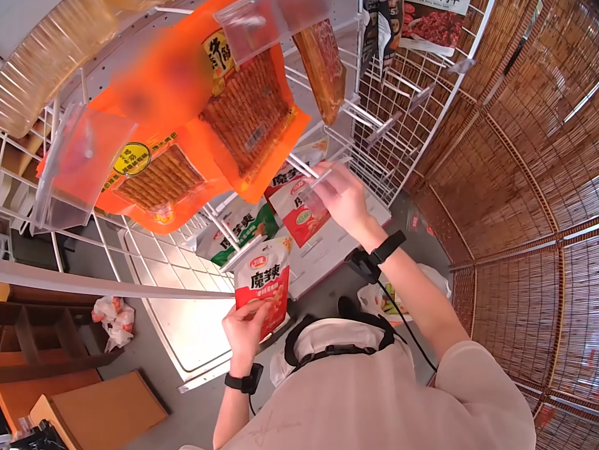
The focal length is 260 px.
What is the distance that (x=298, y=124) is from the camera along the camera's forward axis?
386 millimetres

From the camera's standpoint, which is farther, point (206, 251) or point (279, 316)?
point (279, 316)

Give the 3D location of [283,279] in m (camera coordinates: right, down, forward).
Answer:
(-0.036, 0.121, 0.552)

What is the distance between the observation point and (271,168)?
37.2 cm

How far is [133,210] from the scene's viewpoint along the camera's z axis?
257mm

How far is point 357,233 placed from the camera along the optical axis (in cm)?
42.4

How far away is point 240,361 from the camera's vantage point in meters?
0.424

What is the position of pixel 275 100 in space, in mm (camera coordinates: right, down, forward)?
(-31, -174, 324)

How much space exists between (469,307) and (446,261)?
368 mm

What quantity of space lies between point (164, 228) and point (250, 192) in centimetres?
13.4

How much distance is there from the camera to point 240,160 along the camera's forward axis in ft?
1.042

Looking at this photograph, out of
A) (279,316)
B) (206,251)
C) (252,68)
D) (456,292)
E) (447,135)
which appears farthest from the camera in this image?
(456,292)

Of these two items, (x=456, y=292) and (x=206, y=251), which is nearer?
(x=206, y=251)

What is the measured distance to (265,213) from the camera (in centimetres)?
51.3

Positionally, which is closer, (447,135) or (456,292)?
(447,135)

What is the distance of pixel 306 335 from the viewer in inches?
20.58

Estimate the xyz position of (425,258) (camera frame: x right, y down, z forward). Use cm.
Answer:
(78.9, 20.0, 144.4)

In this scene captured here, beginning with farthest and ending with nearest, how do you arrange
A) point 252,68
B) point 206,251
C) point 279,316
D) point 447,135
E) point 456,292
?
point 456,292 > point 447,135 > point 279,316 > point 206,251 > point 252,68

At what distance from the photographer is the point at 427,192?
1.286 m

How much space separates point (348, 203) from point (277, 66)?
0.746ft

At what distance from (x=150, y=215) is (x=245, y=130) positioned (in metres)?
0.160

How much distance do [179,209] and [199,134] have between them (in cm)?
11.6

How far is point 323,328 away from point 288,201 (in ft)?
0.975
